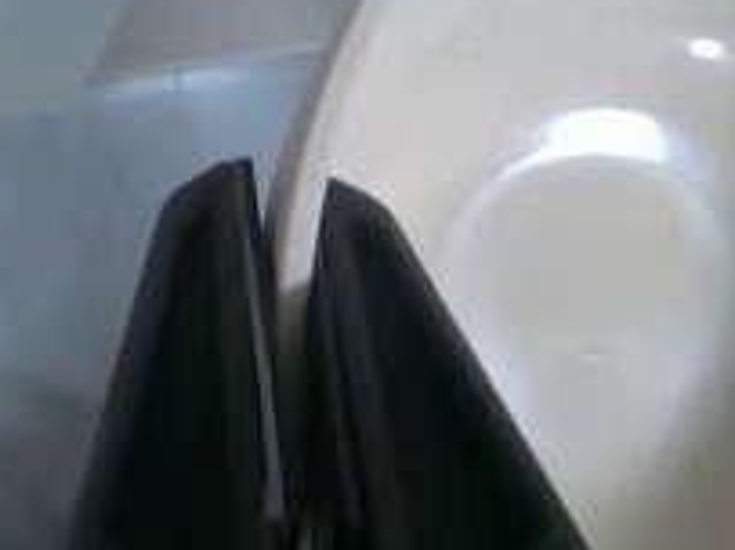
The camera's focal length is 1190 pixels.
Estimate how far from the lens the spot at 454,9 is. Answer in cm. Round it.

14cm

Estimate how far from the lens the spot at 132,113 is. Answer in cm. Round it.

98cm

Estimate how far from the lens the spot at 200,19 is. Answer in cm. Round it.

88cm

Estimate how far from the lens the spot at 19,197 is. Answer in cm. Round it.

93cm

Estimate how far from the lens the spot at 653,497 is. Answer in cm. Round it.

18cm

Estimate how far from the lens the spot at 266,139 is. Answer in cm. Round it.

102cm

